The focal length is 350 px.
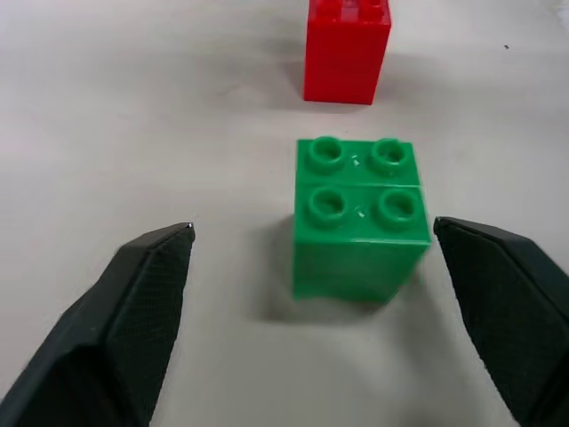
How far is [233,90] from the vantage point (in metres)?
0.163

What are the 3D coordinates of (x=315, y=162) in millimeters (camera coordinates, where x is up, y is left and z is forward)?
(13, -7, 91)

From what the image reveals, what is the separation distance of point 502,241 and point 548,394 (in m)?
0.029

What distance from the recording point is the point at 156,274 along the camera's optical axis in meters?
0.072

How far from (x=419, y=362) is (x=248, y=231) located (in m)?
0.065

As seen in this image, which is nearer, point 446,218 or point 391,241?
point 391,241

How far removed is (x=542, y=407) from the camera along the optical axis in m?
0.062

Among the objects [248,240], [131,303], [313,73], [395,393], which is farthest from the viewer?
[313,73]

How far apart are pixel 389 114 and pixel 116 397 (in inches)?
5.68

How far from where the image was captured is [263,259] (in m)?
0.115

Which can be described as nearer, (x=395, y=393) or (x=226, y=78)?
(x=395, y=393)

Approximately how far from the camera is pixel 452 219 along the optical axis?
0.100 m

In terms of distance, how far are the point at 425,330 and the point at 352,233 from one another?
0.140 feet

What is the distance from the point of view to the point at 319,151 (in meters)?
0.097

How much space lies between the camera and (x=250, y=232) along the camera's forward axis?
12.0 centimetres

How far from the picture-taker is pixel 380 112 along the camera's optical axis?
15.8 centimetres

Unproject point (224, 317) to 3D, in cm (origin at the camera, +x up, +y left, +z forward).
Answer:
(-3.1, 1.9, 10.4)

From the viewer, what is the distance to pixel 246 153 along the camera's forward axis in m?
0.141

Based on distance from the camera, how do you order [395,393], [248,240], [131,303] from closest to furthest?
[131,303], [395,393], [248,240]

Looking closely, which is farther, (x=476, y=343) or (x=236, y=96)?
(x=236, y=96)

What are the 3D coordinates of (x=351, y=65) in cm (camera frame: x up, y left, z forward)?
(6.0, -2.6, 14.5)

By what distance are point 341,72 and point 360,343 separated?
0.350 feet
